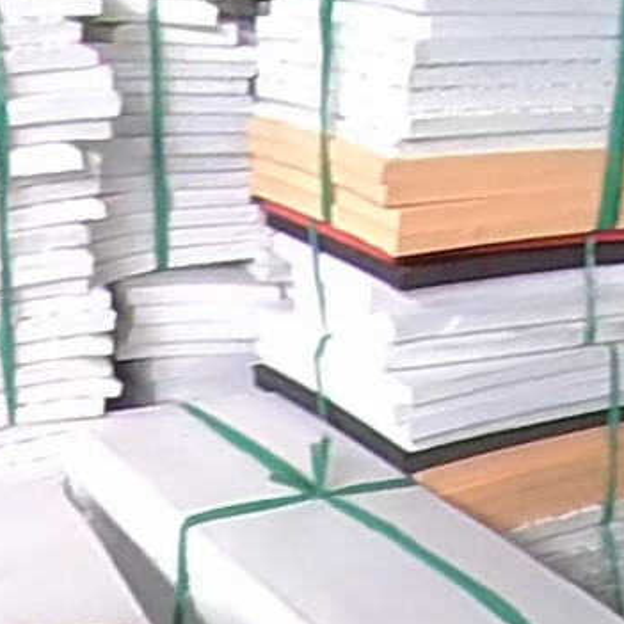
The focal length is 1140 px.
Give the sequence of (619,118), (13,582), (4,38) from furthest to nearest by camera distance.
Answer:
1. (619,118)
2. (4,38)
3. (13,582)

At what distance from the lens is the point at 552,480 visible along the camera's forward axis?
0.65m

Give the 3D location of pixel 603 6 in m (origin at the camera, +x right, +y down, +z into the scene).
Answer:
(0.150, -0.158, 0.590)

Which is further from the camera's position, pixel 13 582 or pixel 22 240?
pixel 22 240

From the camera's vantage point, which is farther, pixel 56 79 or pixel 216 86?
pixel 216 86

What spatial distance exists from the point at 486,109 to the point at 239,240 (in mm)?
203

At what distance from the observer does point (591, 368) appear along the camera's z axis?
0.64m

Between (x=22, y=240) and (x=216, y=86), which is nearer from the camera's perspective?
(x=22, y=240)

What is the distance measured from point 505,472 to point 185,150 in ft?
0.88

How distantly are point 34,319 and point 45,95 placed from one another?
115mm

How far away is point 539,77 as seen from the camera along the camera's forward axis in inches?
23.06

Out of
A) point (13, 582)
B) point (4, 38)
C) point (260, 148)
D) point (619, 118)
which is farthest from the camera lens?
point (260, 148)

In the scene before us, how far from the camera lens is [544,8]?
57.5 cm

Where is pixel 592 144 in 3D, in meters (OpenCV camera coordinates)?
(0.147, -0.088, 0.599)

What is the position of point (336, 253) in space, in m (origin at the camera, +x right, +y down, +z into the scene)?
(0.014, -0.032, 0.624)

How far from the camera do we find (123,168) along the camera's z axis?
669mm

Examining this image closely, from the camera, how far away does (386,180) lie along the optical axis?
21.65 inches

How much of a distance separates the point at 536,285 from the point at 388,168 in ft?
0.39

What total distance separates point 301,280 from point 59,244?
0.480 ft

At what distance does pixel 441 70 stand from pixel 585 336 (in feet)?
0.59

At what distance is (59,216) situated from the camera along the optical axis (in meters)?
0.59

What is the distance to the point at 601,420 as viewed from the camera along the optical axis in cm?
65.2

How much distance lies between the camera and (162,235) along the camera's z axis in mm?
680
